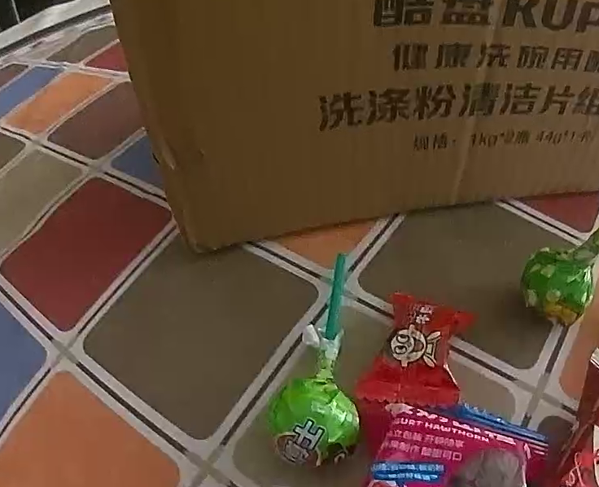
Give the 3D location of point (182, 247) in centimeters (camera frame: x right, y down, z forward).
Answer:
(-4.7, 0.0, 19.7)

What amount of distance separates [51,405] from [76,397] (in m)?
0.011

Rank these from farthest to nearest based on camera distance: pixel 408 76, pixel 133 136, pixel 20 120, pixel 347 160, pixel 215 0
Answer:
pixel 20 120, pixel 133 136, pixel 347 160, pixel 408 76, pixel 215 0

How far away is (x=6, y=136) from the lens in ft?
0.995

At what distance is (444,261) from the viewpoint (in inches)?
6.97

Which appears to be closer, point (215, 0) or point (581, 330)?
point (215, 0)

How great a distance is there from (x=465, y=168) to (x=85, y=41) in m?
0.381

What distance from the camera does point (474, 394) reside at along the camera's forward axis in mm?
139

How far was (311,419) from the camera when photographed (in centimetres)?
11.7

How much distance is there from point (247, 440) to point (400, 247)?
8.9cm

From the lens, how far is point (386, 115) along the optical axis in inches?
6.05

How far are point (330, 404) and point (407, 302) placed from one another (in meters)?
0.048

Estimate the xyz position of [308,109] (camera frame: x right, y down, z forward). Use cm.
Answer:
(0.1, -4.1, 14.8)

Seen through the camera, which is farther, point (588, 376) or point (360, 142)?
point (360, 142)

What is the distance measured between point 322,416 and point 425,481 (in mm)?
31

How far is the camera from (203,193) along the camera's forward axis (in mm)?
166

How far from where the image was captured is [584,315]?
6.10 inches

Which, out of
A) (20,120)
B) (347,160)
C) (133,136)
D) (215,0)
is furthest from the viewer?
(20,120)

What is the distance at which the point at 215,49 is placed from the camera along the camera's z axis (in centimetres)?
12.8

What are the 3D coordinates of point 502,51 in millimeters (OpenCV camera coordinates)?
(57, -62, 138)

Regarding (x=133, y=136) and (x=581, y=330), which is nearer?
(x=581, y=330)

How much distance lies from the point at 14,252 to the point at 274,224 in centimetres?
13.3

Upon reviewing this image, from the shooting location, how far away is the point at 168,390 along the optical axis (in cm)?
15.5
